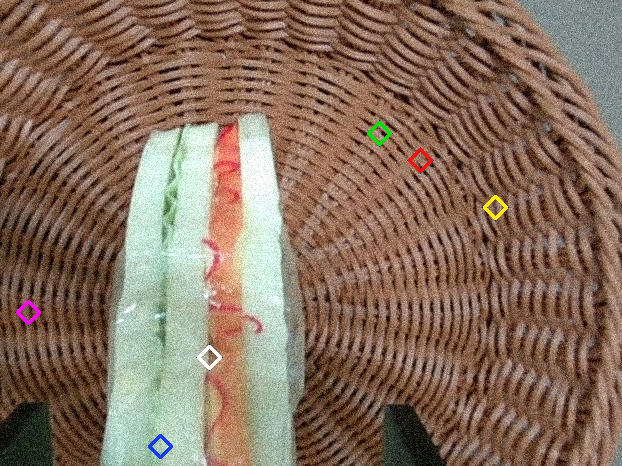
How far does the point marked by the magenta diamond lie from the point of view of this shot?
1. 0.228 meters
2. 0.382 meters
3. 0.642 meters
1
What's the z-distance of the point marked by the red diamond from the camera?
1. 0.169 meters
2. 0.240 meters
2
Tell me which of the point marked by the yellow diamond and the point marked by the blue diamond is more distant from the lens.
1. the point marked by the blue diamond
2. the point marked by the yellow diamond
2
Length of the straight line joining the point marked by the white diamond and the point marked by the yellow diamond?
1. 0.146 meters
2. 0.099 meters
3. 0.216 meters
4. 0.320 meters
1
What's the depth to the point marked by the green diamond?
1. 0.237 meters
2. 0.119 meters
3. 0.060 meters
1
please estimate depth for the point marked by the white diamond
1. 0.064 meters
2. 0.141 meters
2
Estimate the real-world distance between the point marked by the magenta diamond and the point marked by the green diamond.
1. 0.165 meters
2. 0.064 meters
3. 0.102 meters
1
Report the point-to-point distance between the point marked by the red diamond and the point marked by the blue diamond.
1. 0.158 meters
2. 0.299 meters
1
